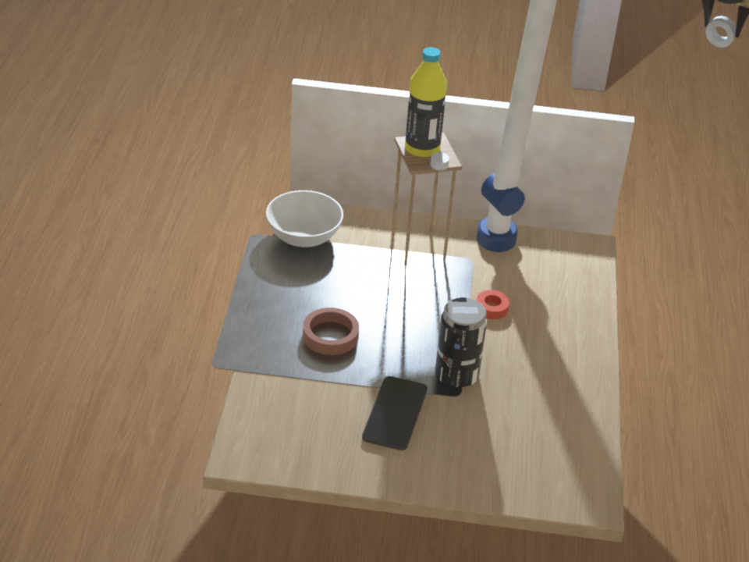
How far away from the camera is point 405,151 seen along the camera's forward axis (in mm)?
2531

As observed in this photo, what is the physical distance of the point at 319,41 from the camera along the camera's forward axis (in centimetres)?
479.1

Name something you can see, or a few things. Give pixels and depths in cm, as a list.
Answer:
- jar [460,342]: 231.1 cm
- cap [439,161]: 248.5 cm

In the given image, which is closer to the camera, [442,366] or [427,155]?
[442,366]

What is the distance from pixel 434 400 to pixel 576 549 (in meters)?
0.93

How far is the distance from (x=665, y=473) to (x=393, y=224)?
3.529ft

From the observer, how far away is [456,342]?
231.3 cm

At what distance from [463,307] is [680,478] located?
1217 mm

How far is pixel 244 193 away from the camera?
13.394ft

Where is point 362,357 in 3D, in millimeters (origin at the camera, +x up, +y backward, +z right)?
(-134, -2428, -21)

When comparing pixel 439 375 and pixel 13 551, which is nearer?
pixel 439 375

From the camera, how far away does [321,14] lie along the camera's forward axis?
4940 mm

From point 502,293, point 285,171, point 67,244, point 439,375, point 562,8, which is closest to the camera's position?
point 439,375

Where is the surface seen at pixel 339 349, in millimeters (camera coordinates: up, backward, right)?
(-119, -2424, -61)

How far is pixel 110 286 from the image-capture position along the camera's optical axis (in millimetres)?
3723

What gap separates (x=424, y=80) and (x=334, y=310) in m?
0.44

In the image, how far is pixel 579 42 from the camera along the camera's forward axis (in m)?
4.54

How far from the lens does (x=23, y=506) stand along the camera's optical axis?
10.232 ft
